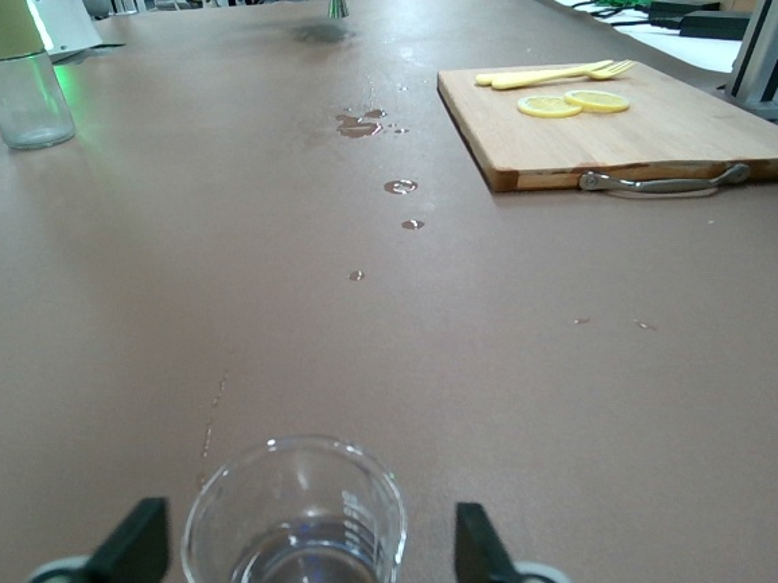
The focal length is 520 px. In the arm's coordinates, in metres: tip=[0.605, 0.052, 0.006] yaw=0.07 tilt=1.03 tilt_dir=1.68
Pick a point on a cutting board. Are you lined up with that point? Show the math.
Cutting board: pixel (677, 131)
Going straight down, the gripper lands at: (320, 538)
Offset right in the picture ~ 0.280 m
Offset up in the picture ~ 0.327 m
Picture right, in the arm's axes = (cos(yaw), sin(yaw)) = (cos(0.07), sin(0.07)) = (0.998, 0.070)
Picture up, in the arm's axes = (-sin(yaw), cos(yaw)) = (-0.070, 0.998)
Move = offset right * picture right + offset up * picture up = 0.280 * (0.998, 0.070) + 0.327 * (-0.070, 0.998) = (0.257, 0.346) m
New position = tip + move = (0.605, 0.052) + (0.257, 0.346) = (0.862, 0.398) m
Distance to move = sqrt(0.257**2 + 0.346**2) = 0.431 m
Lined up (within 0.02 m)? 0.431 >= 0.02, so no
